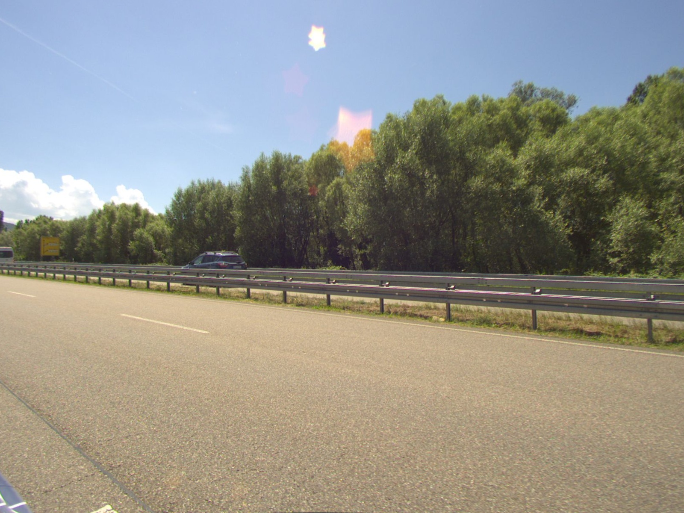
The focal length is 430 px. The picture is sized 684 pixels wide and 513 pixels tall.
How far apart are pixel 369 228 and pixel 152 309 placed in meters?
21.4

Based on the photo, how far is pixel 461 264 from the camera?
31.1m

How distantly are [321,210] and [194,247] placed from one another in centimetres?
1589

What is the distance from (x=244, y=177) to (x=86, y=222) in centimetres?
4852

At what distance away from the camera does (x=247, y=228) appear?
43.8 m

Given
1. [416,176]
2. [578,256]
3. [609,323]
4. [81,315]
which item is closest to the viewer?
[609,323]

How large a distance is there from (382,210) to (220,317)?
68.5 feet

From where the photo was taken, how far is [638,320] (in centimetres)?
932

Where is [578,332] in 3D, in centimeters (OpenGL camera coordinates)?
(465, -146, -865)

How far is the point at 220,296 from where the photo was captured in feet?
53.6

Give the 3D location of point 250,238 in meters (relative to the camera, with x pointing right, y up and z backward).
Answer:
(-9.77, 1.89, -45.09)

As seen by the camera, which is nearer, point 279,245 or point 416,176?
point 416,176

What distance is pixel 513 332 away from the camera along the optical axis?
8.85m

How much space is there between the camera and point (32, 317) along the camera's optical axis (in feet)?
34.1

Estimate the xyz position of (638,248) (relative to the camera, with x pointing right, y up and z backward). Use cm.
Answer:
(1555, 42, -2326)

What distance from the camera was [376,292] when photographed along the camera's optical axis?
1171 cm

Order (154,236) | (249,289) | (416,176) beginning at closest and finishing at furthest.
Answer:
(249,289)
(416,176)
(154,236)

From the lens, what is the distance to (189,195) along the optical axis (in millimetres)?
51429

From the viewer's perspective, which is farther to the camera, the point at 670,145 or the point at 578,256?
the point at 670,145

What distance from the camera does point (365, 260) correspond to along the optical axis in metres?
40.6

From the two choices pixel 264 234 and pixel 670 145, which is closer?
pixel 670 145

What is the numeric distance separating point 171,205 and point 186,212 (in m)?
4.01

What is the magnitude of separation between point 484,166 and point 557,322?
69.0 feet
